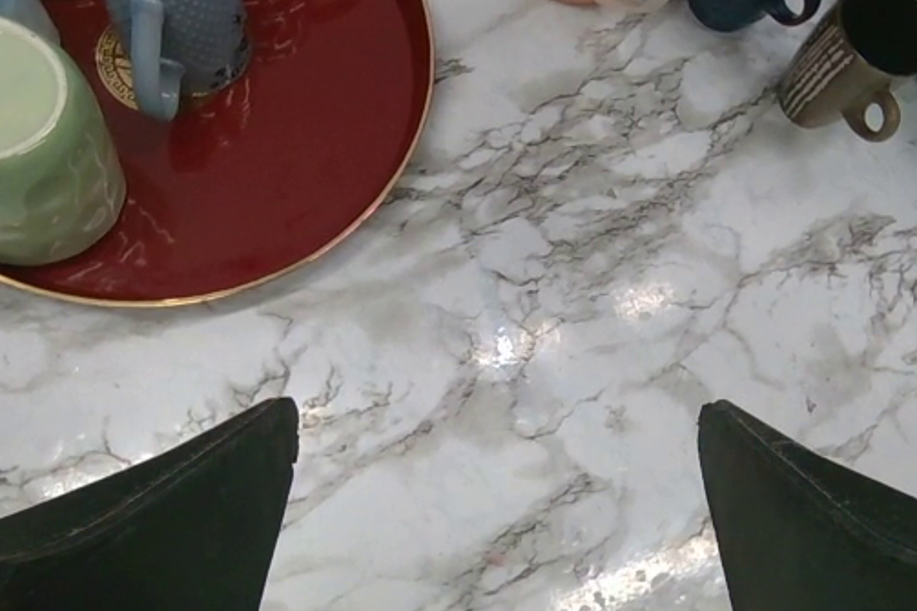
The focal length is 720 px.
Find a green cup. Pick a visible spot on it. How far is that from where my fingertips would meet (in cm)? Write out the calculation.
Where the fingertips would meet: pixel (495, 418), depth ≈ 14.9 cm
Green cup: pixel (30, 168), depth ≈ 29.2 cm
Forward = object depth − fingertip depth = 29.2 − 14.9 = 14.3 cm
Right of the fingertips ≈ -19.9 cm
Down from the fingertips ≈ -8.5 cm
Total distance = √(forward² + right² + down²) = √(14.3² + (-19.9)² + (-8.5)²) = 25.9 cm
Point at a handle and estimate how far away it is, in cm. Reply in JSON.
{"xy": [159, 73], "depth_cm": 34.6}
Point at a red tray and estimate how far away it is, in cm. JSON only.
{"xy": [272, 168], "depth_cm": 40.2}
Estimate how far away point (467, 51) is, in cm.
45.0
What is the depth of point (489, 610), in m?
0.381
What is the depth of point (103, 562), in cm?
8.2
